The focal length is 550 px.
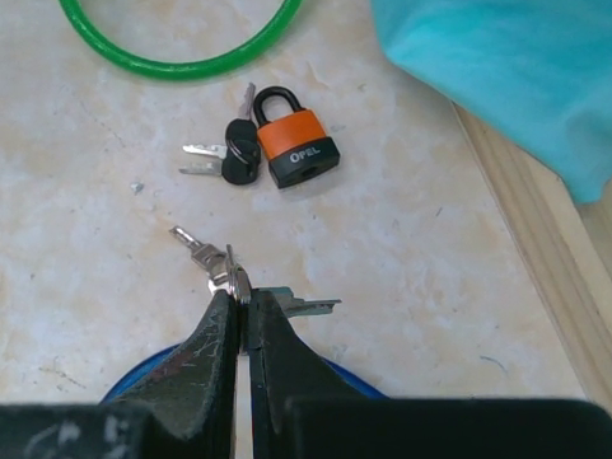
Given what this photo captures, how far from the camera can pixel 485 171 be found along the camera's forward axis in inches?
15.37

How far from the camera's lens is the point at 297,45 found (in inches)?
16.12

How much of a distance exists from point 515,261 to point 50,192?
31.8cm

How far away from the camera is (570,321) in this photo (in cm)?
35.0

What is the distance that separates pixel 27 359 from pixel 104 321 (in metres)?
0.053

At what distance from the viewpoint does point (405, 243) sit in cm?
37.5

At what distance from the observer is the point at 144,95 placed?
15.27 inches

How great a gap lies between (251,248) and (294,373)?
27.8 centimetres

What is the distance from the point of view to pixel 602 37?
363 mm

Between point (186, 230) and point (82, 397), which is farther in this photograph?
point (186, 230)

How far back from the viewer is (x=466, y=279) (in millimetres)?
372

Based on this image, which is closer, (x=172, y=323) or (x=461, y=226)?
(x=172, y=323)

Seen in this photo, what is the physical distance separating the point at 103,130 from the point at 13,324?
14.4 centimetres

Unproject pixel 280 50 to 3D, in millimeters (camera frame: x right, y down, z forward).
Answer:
(-20, -133, 407)

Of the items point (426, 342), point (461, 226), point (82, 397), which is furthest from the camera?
point (461, 226)

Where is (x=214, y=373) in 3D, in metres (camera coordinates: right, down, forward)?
(-0.015, 0.023, 0.088)

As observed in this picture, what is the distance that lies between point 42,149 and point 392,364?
10.93 inches

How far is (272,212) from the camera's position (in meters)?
0.373

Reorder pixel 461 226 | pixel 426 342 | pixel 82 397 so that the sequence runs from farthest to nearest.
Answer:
pixel 461 226 > pixel 426 342 > pixel 82 397

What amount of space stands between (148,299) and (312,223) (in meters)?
0.119

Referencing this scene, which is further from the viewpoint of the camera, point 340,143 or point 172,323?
point 340,143

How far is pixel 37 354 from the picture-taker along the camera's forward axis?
0.334 metres

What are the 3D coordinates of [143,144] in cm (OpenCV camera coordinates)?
(-11.5, -6.0, 37.8)
